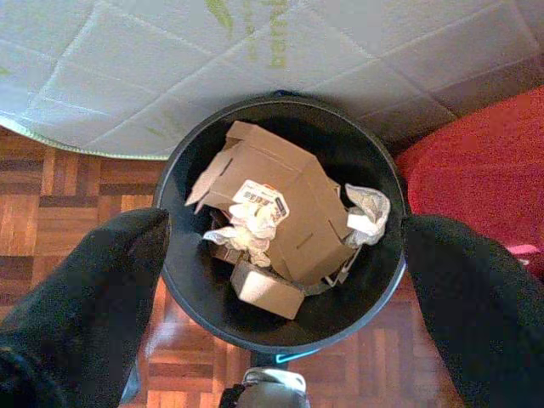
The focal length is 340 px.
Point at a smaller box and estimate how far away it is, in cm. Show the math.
Position in the image: (264, 289)
Endpoints: (231, 275), (300, 305)
Apparent size = sqrt((300 - 231)^2 + (305 - 275)^2) = 75 px
Real size: about 11.1 cm
Distance = focal length * real size / apparent size = 340 * 11.1 / 75 = 50.3 cm
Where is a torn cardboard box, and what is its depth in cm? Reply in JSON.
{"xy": [286, 204], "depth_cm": 50.7}
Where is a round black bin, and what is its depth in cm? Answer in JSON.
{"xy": [183, 280], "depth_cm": 41.3}
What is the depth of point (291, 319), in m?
0.449
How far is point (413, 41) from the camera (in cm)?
29.3
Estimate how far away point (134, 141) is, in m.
0.572
